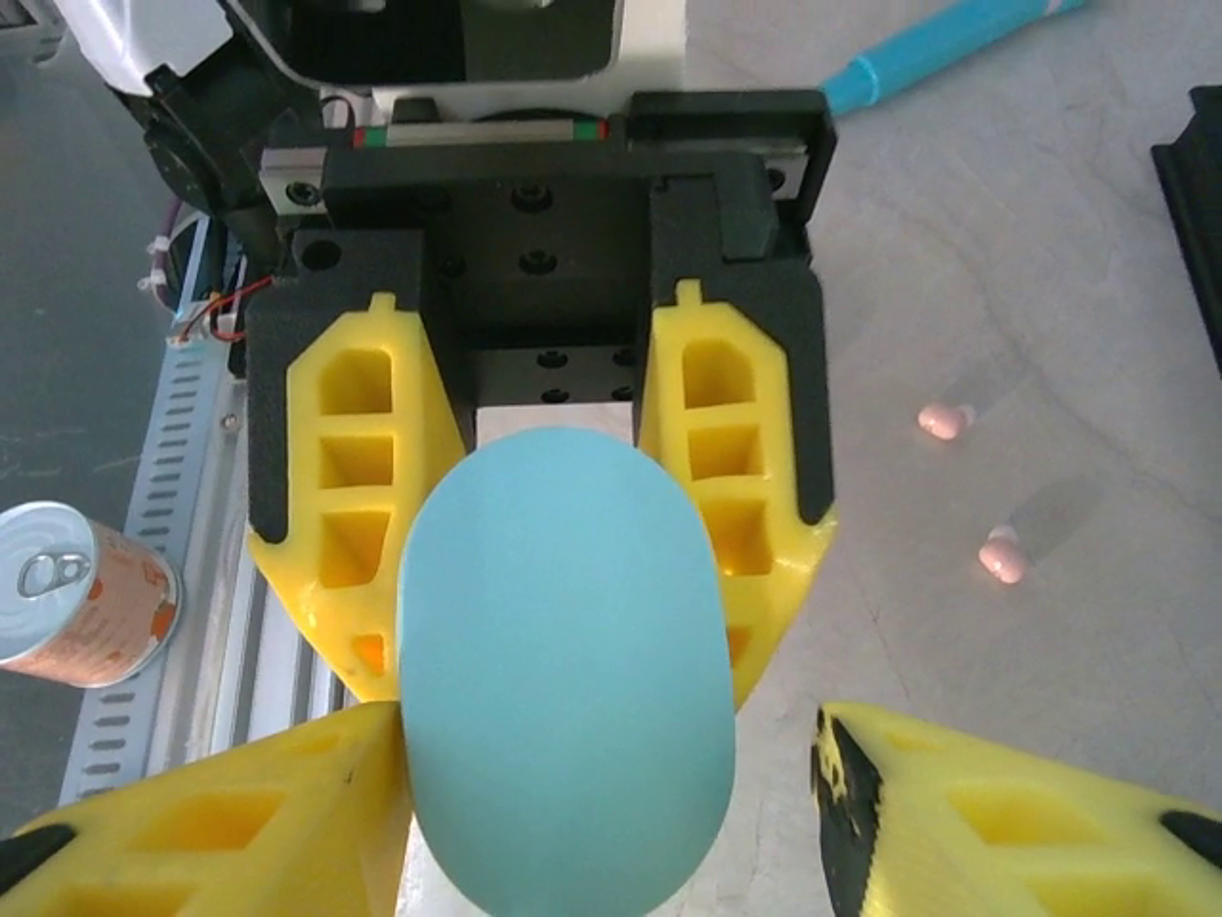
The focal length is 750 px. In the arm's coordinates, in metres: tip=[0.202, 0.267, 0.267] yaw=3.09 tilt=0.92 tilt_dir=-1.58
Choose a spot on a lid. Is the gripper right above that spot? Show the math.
Lid: at (48, 554)
Where the gripper would land: (614, 744)
Error right in the image ≈ -0.267 m
Error up in the image ≈ 0.103 m
Image right, in the arm's axes = (cos(yaw), sin(yaw)) = (cos(3.09), sin(3.09)) = (-0.999, 0.052)
Image up, in the arm's axes = (-sin(yaw), cos(yaw)) = (-0.052, -0.999)
Move = error right · image right + error up · image up = -0.267 · (-0.999, 0.052) + 0.103 · (-0.052, -0.999) = (0.261, -0.117) m
Target = tip + move = (0.202, 0.267) + (0.261, -0.117) = (0.463, 0.150) m
Distance to move = √(0.261² + (-0.117)²) = 0.286 m
Lined up (within 0.02 m)? 0.286 ≥ 0.02, so no
